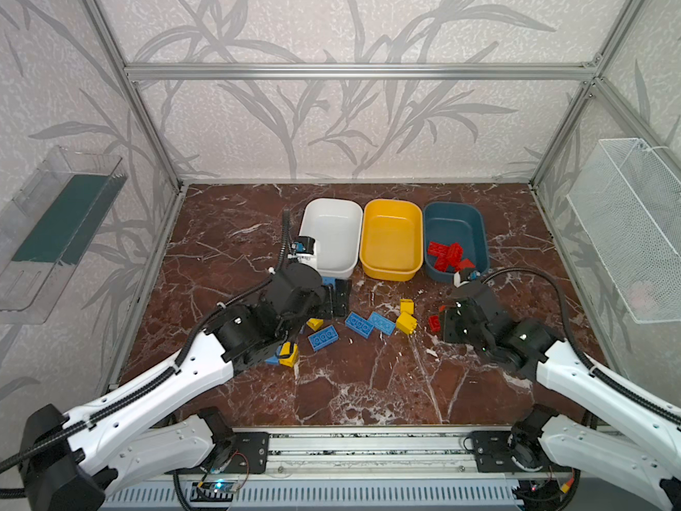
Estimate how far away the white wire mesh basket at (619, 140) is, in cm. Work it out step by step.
Opposite edges: (595, 141), (643, 139)
Physical span ≈ 10.1 cm
Span in the image = sqrt((643 - 595)^2 + (141 - 139)^2) = 48 px
Focal length ≈ 380 px
Distance from the camera = focal length * physical span / span in the image = 380 * 10.1 / 48 = 80.0 cm
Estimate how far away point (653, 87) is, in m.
0.823
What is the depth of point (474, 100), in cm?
105.3
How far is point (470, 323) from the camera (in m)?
0.641
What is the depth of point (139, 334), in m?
0.913
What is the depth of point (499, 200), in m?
1.186
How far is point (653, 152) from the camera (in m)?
0.775
